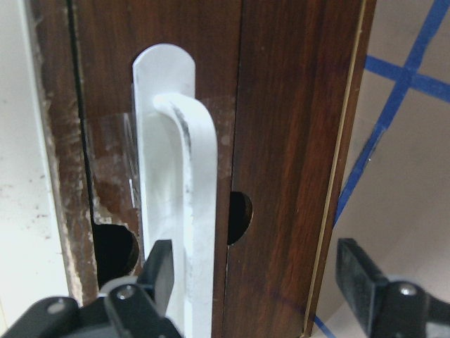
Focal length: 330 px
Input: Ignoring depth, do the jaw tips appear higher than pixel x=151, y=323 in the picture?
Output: Yes
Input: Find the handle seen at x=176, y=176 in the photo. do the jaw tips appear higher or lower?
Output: Lower
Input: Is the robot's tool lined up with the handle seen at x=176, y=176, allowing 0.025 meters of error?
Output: No
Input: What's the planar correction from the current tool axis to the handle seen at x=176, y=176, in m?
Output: 0.038 meters to the left and 0.033 meters up
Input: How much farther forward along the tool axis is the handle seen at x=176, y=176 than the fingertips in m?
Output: 0.008 meters
